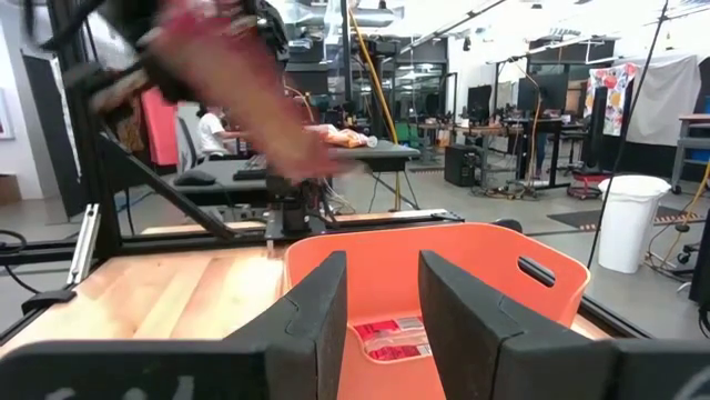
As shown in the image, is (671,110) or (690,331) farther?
(671,110)

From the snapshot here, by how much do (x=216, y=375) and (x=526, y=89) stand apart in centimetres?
474.2

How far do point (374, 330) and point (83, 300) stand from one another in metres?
0.434

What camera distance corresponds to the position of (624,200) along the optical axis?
7.544 ft

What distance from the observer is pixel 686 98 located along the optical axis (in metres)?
3.863

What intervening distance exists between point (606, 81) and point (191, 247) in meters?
4.553

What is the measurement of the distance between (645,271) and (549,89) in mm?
2318

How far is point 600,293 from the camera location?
217.5 centimetres

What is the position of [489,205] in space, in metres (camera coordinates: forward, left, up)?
(3.874, -1.476, -0.038)

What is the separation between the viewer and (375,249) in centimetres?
43.2

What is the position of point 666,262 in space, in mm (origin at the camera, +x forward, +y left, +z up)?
(2453, -2162, -423)

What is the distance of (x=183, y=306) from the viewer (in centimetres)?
51.3

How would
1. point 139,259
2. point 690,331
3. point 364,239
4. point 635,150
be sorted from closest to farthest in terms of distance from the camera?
point 364,239 < point 139,259 < point 690,331 < point 635,150

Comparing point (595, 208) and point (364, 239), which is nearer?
point (364, 239)

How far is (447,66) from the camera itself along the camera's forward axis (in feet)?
17.435

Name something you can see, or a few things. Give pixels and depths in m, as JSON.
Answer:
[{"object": "basket", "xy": [477, 251], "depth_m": 0.447}]

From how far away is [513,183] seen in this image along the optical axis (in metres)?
4.291

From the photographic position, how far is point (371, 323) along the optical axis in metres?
0.445
